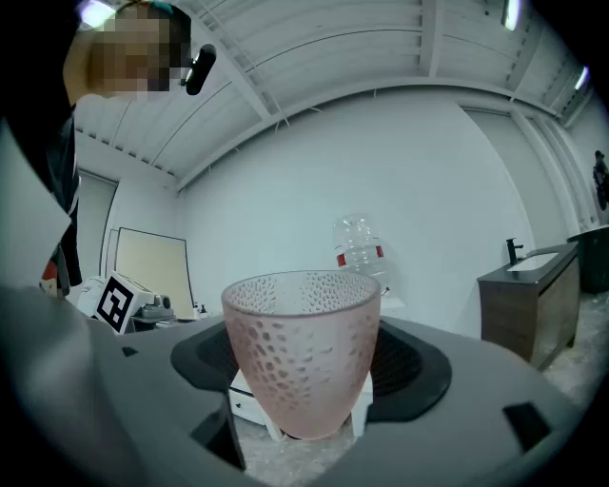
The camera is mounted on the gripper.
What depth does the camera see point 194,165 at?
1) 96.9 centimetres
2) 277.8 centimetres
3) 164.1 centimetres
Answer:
3
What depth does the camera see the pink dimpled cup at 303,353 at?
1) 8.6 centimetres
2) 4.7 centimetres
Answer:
2
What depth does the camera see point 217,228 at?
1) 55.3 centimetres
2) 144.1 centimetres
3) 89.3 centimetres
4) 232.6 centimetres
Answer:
2
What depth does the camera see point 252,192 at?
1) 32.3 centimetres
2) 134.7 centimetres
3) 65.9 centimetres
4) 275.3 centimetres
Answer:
2
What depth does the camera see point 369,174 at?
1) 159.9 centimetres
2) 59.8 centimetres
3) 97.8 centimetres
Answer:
3
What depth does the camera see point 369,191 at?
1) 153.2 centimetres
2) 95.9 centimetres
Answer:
2
